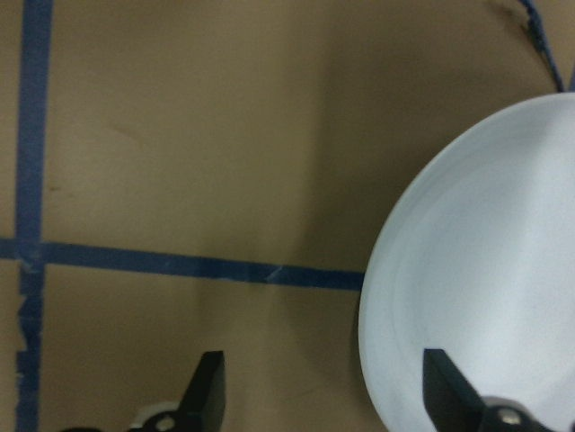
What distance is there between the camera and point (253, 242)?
197 millimetres

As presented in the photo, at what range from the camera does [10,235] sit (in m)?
0.173

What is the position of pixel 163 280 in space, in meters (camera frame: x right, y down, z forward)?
(-0.060, 0.030, 0.191)

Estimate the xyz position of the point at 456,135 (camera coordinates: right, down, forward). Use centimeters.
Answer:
(8.0, -3.9, 20.6)

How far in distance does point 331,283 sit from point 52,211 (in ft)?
0.425

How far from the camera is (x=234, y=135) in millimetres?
183

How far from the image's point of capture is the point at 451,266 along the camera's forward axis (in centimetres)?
21.7

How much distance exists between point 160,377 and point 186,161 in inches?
4.08

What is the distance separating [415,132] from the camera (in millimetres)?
201

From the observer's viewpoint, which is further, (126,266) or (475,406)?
(126,266)

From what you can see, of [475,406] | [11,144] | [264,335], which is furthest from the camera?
[264,335]

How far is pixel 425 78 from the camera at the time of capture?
0.195 m

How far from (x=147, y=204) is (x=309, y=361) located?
11.1 centimetres

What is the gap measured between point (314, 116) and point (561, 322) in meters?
0.188

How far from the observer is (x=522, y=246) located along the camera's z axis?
0.733 ft

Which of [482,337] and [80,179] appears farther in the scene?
[482,337]

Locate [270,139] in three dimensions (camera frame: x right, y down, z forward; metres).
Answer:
(-0.011, -0.033, 0.187)

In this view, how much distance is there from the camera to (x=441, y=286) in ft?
0.716

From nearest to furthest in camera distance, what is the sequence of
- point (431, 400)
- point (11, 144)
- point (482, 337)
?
point (431, 400)
point (11, 144)
point (482, 337)

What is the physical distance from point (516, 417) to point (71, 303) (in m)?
0.174

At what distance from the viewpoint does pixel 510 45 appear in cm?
20.1

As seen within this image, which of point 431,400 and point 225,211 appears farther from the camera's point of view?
point 225,211

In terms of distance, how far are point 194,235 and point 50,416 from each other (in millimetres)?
107
